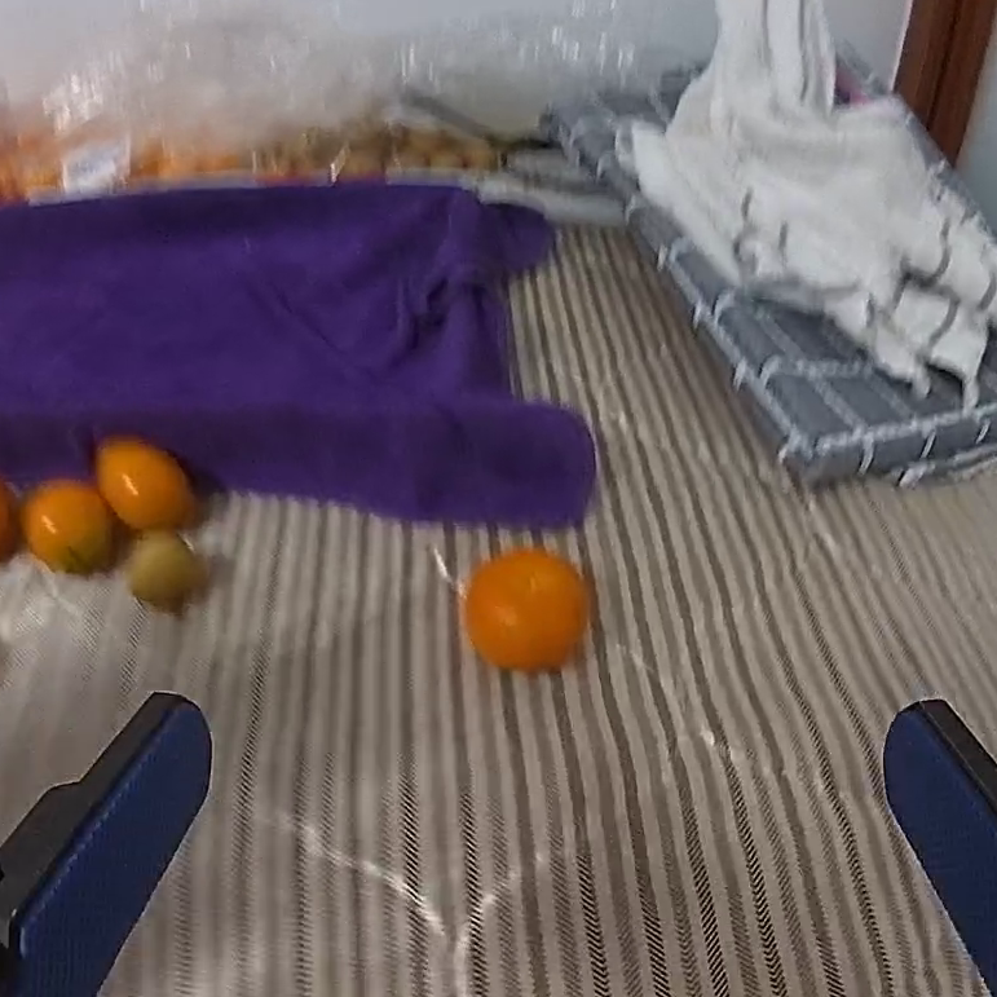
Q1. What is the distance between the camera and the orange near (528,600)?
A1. 23.5 cm

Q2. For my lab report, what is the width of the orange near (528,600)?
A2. 3.8 cm

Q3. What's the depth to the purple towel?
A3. 35.8 cm

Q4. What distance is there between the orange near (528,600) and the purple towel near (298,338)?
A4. 19.5 cm

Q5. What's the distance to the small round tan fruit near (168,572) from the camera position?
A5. 24.3 cm

